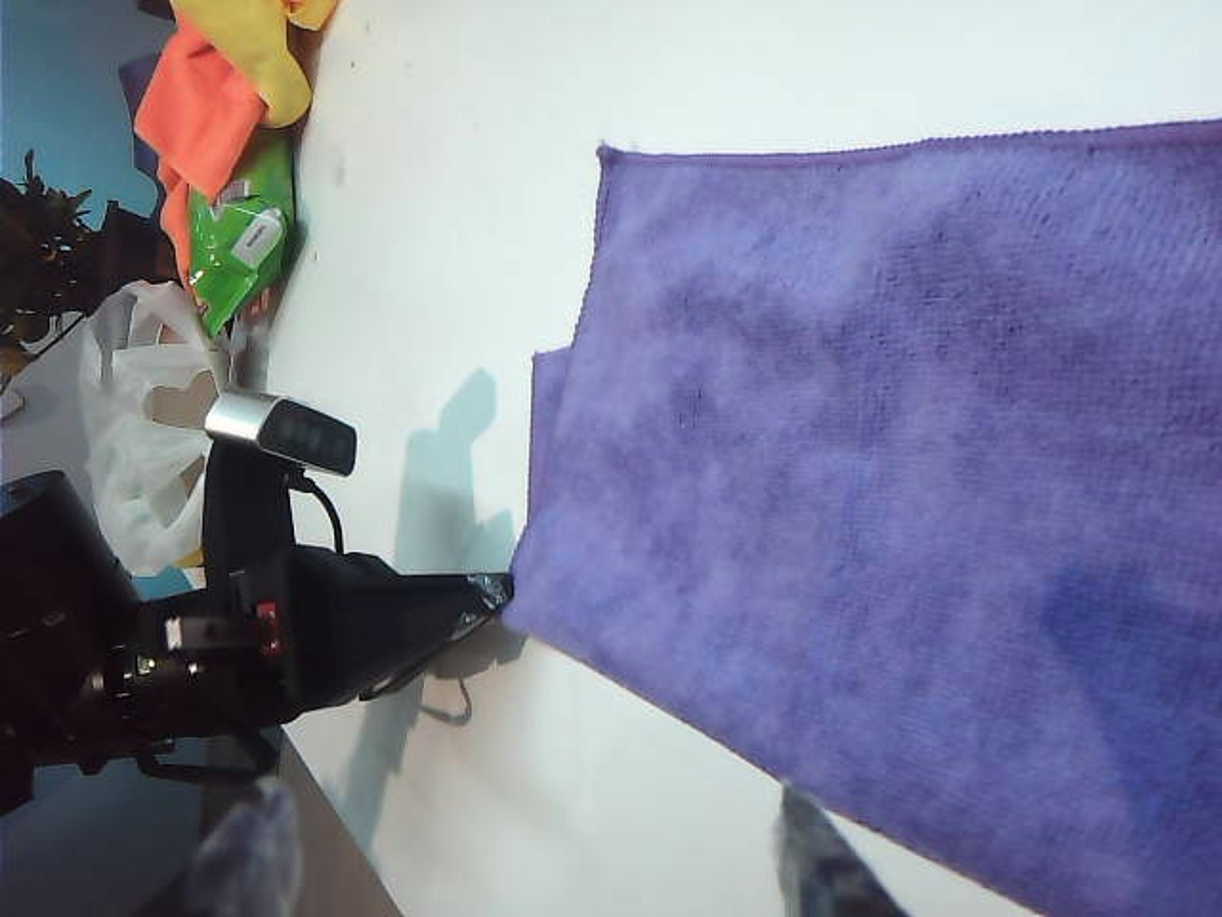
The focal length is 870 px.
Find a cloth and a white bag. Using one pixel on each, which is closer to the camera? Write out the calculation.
Cloth: at (875, 497), depth ≈ 21.9 cm
White bag: at (149, 520), depth ≈ 73.5 cm
Compare the depths: 21.9 < 73.5
Closer: cloth
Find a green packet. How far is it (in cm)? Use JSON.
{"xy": [239, 230], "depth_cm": 66.6}
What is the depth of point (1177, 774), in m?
0.157
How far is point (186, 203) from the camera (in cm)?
71.9
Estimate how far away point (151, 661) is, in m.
0.320
